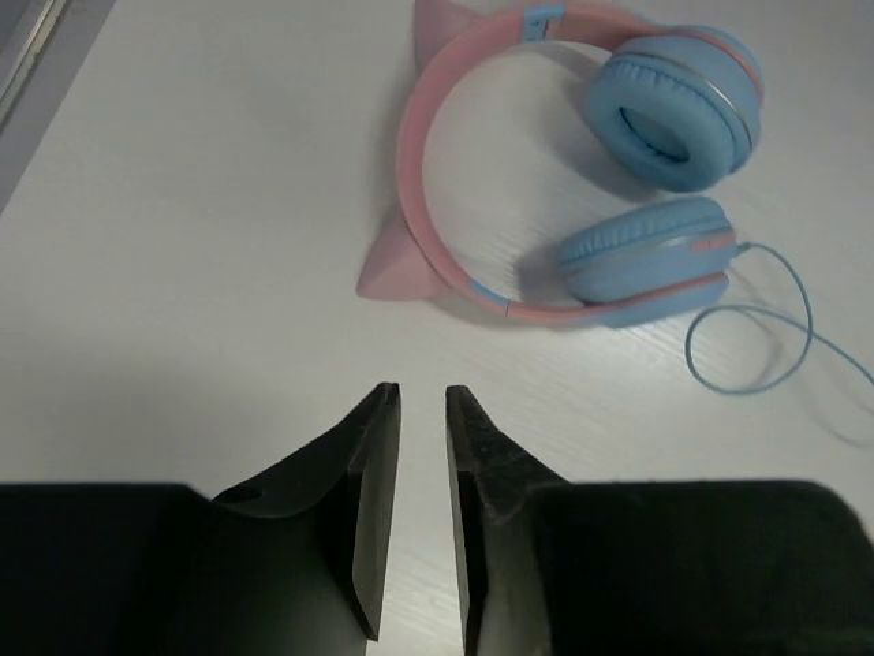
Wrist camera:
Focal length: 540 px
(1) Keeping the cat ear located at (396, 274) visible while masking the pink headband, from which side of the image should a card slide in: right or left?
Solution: Right
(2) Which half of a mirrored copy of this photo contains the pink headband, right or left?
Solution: Left
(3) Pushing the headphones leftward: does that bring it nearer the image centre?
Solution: Yes
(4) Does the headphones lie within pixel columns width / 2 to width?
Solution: Yes
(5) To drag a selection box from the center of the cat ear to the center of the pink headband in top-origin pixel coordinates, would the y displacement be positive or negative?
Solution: Negative
